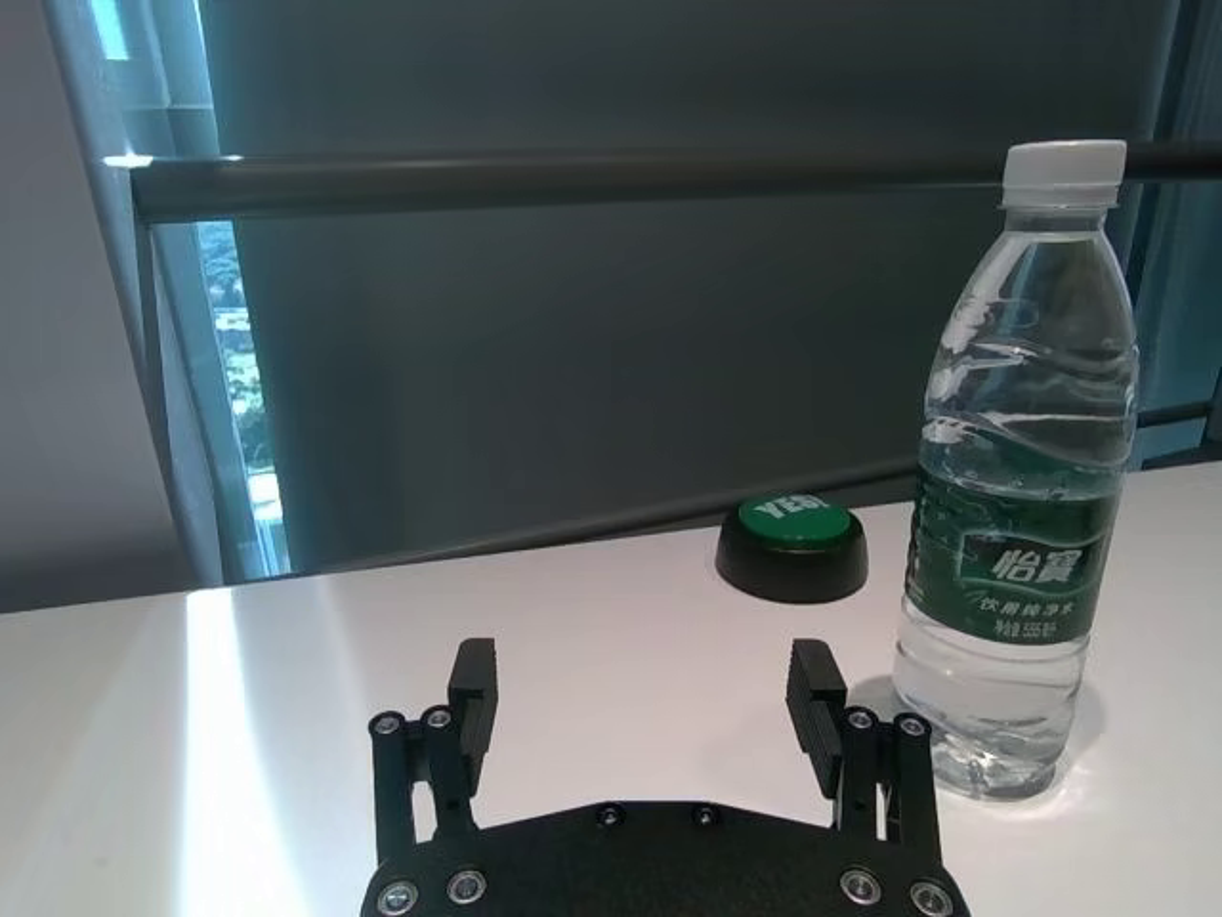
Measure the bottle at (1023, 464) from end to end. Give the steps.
Actual size ≈ 22.8 cm
Opposite edges: (986, 795), (1060, 142)
Size in pixels = √((1060 − 986)² + (795 − 142)²) = 657 px
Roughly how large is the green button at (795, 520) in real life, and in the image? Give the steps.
Actual size ≈ 6.1 cm
Opposite edges: (741, 520), (850, 520)
Size in pixels = 850 − 741 = 109 px
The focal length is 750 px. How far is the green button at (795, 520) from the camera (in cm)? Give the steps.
Distance from the camera = focal length × actual size ÷ size in pixels = 750 × 6.1 ÷ 109 = 42.0 cm
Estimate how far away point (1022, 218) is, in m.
0.236
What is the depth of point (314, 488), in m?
0.910
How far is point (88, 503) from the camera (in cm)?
45.7
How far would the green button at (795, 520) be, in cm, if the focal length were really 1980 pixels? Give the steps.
Distance from the camera = focal length × actual size ÷ size in pixels = 1980 × 6.1 ÷ 109 = 110.8 cm
